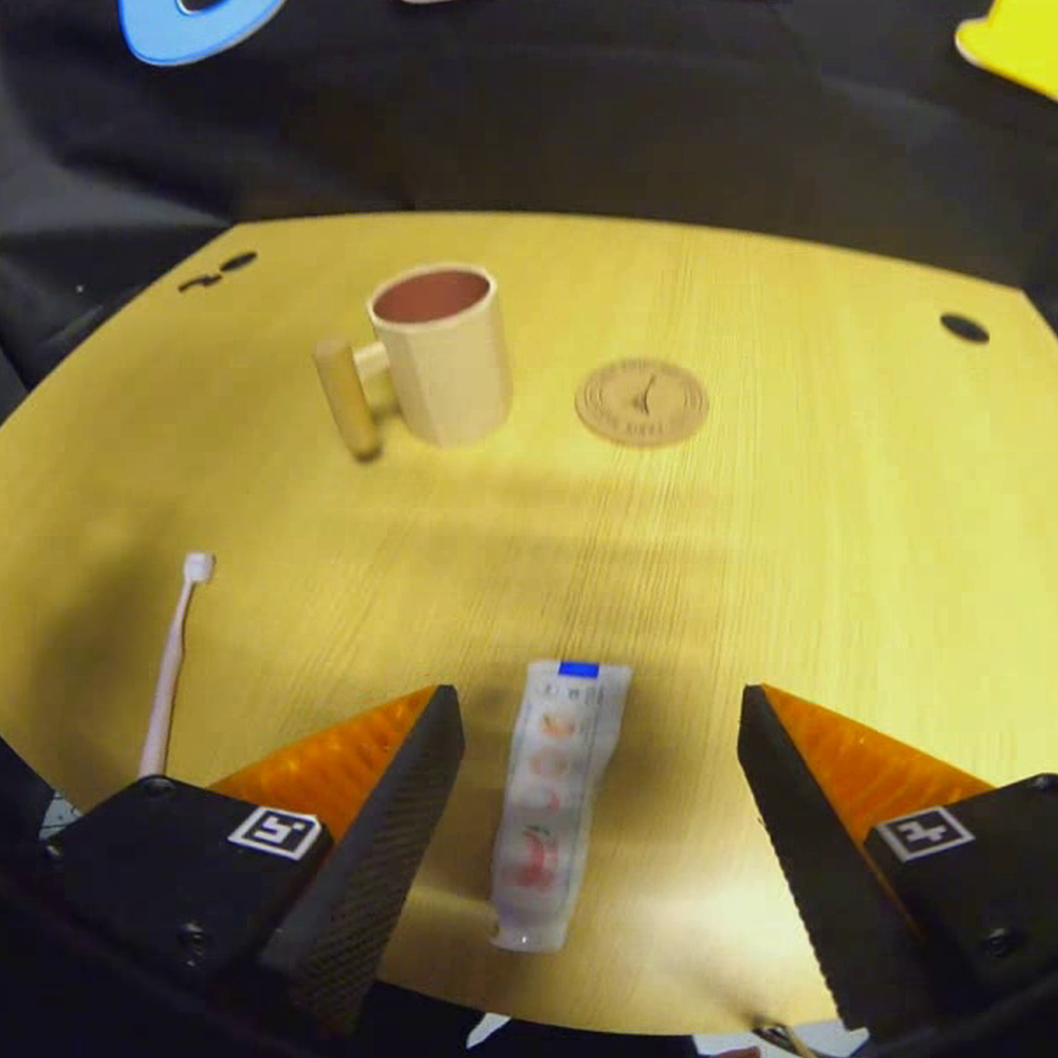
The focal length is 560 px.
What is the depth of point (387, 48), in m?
0.396
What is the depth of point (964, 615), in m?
0.260
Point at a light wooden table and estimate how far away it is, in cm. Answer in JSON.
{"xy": [880, 542], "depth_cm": 30.0}
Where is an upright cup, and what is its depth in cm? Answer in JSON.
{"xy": [440, 351], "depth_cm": 30.1}
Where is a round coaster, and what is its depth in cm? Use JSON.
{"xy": [641, 400], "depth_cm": 39.6}
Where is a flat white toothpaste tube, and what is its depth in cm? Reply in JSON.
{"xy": [556, 797], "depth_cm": 19.6}
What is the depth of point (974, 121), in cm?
37.7
